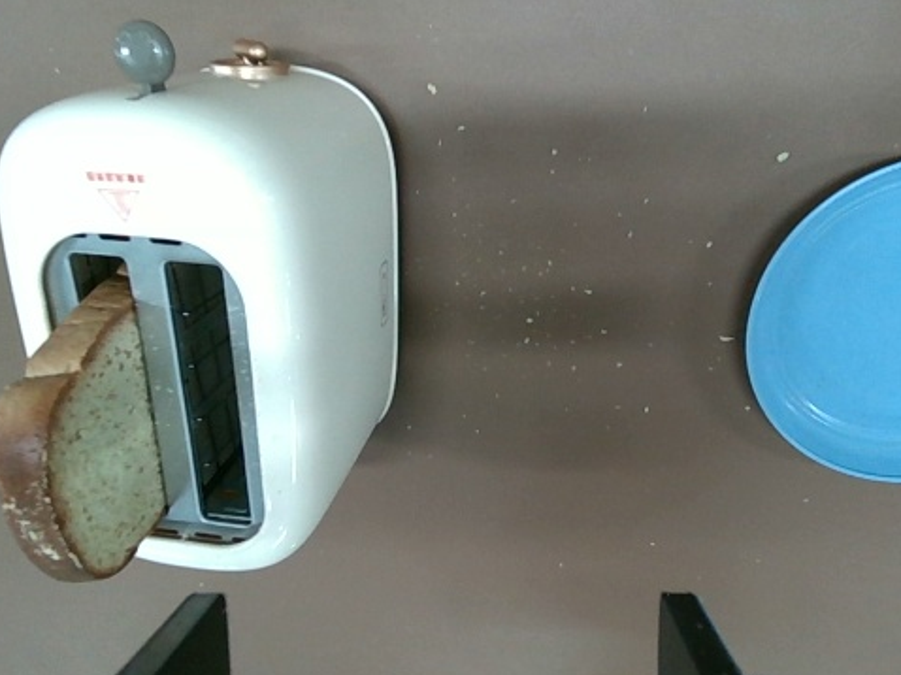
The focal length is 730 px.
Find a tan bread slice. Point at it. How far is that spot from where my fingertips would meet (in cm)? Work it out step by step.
Where the fingertips would meet: pixel (446, 609), depth ≈ 16.4 cm
Tan bread slice: pixel (78, 476), depth ≈ 27.0 cm
Ahead = object depth - fingertip depth = 27.0 - 16.4 = 10.6 cm
Right of the fingertips ≈ -14.4 cm
Down from the fingertips ≈ -0.9 cm
Distance = √(ahead² + right² + down²) = √(10.6² + (-14.4)² + (-0.9)²) = 17.9 cm
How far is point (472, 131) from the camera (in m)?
0.410
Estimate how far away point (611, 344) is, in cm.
45.2
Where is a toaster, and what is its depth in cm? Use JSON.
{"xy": [232, 183], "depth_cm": 27.4}
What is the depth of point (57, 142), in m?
0.274
